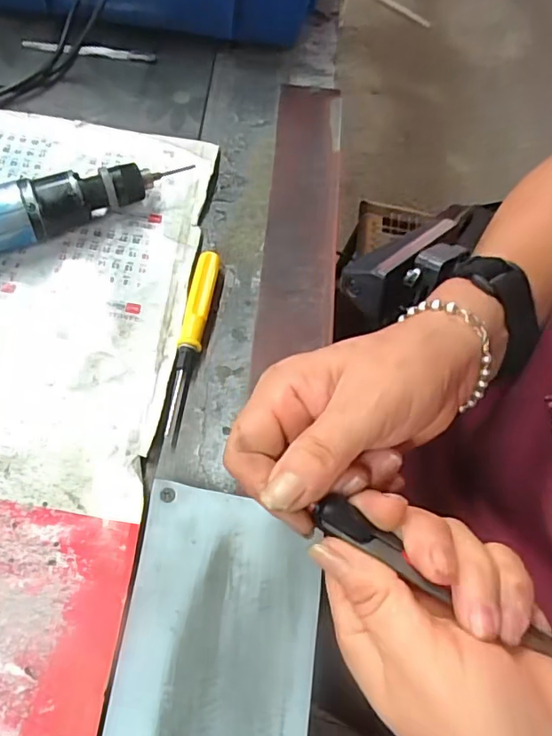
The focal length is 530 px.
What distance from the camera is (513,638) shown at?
0.207 meters

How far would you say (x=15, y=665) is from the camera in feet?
0.790

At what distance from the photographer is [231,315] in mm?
341

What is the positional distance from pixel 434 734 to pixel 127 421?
0.199 meters

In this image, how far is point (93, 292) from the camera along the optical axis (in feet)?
1.081

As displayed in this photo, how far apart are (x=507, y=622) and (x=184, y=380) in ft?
0.629

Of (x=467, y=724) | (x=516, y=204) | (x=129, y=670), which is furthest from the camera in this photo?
(x=516, y=204)

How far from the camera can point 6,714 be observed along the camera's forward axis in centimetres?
23.3

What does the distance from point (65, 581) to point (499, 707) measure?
0.640ft

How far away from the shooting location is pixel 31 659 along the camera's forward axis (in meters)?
0.243

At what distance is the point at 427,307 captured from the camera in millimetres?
270

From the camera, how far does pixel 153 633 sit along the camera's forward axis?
0.831ft

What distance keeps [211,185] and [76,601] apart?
0.282m

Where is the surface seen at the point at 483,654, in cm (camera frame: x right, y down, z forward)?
(6.9, 9.9, 19.7)

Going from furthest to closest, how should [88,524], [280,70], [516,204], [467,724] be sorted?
1. [280,70]
2. [516,204]
3. [88,524]
4. [467,724]

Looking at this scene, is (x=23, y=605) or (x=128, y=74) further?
(x=128, y=74)

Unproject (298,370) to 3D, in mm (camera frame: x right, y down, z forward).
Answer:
(8, 1, 238)

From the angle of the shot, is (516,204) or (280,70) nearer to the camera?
(516,204)

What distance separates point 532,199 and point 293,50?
0.238 meters

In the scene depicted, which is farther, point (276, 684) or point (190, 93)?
point (190, 93)

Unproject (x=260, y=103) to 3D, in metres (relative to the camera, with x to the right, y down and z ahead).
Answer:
(-0.015, -0.204, 0.417)

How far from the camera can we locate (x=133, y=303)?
0.330 m

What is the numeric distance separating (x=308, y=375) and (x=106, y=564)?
0.145 metres
